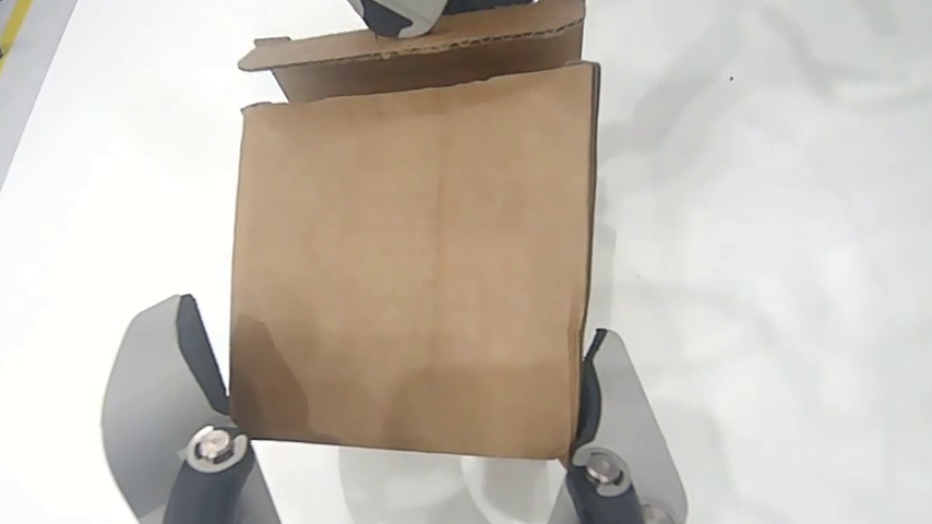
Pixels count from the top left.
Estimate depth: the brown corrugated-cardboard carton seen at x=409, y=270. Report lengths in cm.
11.3 cm
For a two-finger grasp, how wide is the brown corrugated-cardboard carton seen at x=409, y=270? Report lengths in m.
0.082 m
